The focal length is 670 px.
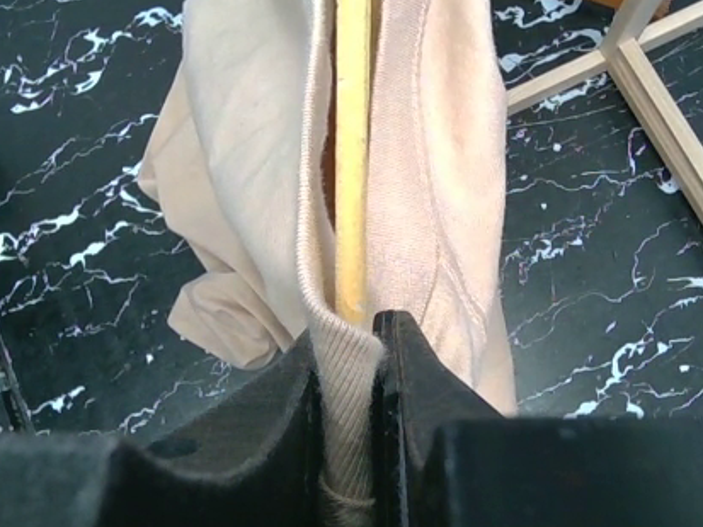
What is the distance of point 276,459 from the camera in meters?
0.073

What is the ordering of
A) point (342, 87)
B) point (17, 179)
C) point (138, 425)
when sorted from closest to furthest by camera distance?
point (342, 87), point (138, 425), point (17, 179)

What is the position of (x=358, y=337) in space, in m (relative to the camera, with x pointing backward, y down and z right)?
(-0.105, 0.011, 0.001)

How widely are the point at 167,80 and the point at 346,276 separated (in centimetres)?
48.6

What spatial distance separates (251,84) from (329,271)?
15.0 centimetres

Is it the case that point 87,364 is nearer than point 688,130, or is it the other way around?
point 688,130

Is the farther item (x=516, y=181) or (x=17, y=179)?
(x=17, y=179)

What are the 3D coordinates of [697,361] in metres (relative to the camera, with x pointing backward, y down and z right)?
(-0.469, 0.071, 0.250)

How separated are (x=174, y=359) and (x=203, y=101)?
0.291 m

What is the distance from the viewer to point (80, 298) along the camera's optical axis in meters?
0.523

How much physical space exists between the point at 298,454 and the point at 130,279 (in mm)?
466

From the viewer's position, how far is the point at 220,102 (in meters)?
0.251

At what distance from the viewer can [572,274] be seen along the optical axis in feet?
1.606

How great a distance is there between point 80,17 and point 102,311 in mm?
251

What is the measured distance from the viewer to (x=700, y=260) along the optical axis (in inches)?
18.98

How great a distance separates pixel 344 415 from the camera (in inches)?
4.29

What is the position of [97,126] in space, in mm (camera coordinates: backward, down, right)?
(-548, -110, -203)

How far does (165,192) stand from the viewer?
0.484 meters

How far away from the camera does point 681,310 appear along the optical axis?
47.7 cm

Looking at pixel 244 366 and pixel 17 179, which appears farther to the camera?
pixel 17 179

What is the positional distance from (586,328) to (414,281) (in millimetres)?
385

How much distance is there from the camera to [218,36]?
273mm

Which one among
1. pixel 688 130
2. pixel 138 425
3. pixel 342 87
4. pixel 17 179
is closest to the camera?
pixel 342 87
